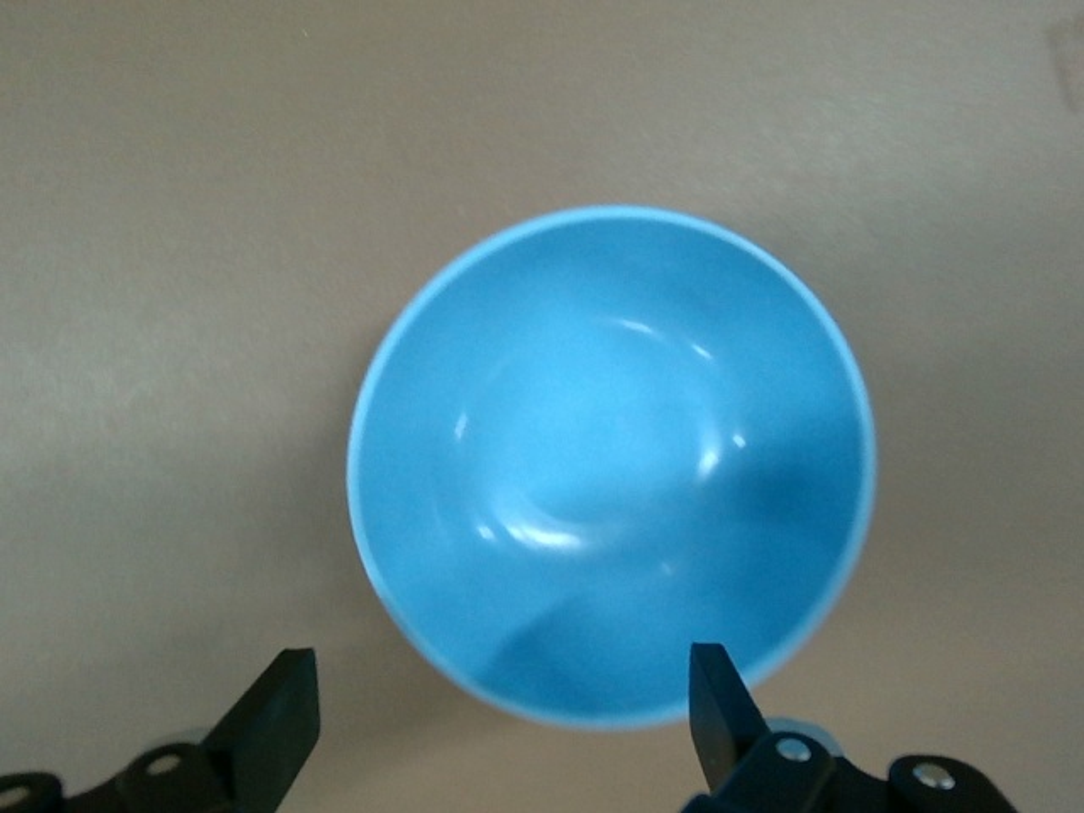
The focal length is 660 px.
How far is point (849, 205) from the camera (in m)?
0.216
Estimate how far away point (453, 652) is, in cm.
17.1
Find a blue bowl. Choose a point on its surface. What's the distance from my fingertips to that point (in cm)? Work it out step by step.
Where the fingertips would meet: pixel (506, 662), depth ≈ 16.4 cm
Blue bowl: pixel (612, 453), depth ≈ 21.0 cm
Ahead = object depth - fingertip depth = 21.0 - 16.4 = 4.6 cm
Right of the fingertips ≈ 3.1 cm
Down from the fingertips ≈ -5.0 cm
Straight-line distance = √(ahead² + right² + down²) = √(4.6² + 3.1² + (-5.0)²) = 7.5 cm
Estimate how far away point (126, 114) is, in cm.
19.7
